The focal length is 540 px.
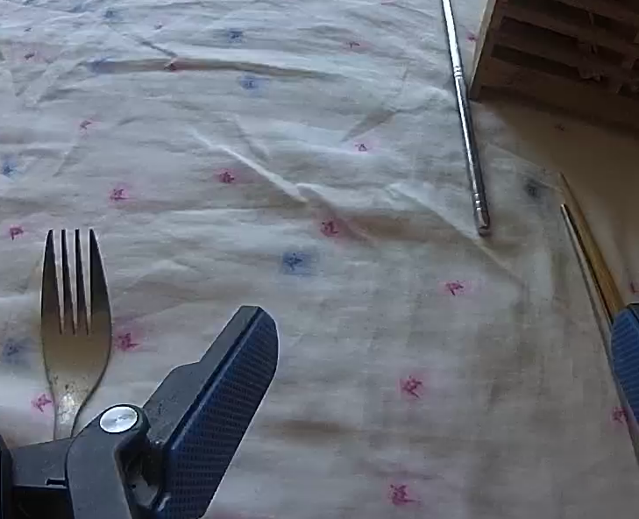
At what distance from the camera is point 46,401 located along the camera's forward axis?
164 millimetres

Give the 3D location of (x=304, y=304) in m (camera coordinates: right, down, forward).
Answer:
(-0.005, 0.016, 0.190)

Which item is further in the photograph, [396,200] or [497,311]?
[396,200]

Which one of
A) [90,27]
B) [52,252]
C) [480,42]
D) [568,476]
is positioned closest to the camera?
[568,476]

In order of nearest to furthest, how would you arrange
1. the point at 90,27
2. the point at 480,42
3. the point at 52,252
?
the point at 52,252, the point at 480,42, the point at 90,27

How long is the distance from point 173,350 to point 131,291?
0.028 metres

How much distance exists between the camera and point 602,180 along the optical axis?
22.9 centimetres

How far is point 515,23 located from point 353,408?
17.7 centimetres

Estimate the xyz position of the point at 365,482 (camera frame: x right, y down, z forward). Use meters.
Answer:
(0.011, 0.069, 0.158)

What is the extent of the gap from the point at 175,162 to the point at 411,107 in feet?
0.367

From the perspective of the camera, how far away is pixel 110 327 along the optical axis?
181mm

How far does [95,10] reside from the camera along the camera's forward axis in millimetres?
277

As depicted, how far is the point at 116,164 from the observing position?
0.715 feet

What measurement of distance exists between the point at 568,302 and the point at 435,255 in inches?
2.19

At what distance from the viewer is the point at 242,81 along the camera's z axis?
0.818 feet

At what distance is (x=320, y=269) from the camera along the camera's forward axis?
0.198m

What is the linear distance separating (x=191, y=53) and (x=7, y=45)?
0.119m

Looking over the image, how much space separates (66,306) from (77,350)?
0.054 feet

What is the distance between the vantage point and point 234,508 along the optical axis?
15.2 cm

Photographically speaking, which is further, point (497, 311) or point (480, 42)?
point (480, 42)

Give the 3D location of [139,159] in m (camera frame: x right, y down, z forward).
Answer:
(-0.078, -0.039, 0.220)

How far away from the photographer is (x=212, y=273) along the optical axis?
0.195 metres

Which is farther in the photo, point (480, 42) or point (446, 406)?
point (480, 42)
